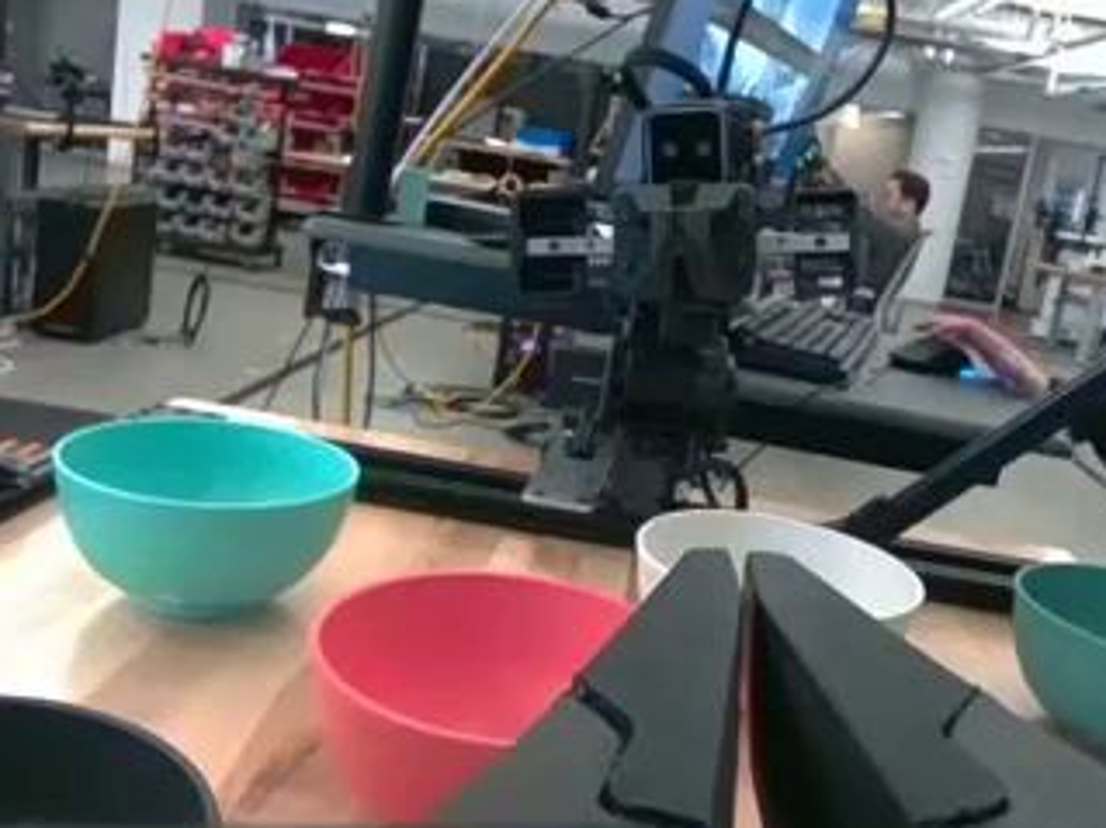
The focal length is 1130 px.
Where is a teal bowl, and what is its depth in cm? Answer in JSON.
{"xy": [192, 507], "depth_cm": 42.6}
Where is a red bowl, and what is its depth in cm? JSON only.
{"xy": [455, 653], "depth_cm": 41.0}
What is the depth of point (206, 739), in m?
0.39
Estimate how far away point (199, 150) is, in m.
3.90
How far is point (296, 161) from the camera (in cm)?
396.7
